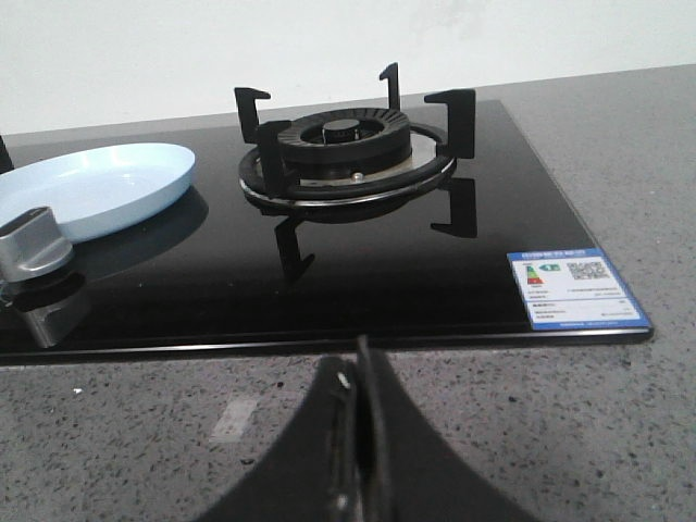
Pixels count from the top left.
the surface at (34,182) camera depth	47.7 cm
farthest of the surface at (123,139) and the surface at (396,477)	the surface at (123,139)
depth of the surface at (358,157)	39.1 cm
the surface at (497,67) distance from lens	67.1 cm
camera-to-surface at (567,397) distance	19.9 cm
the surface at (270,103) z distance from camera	71.1 cm
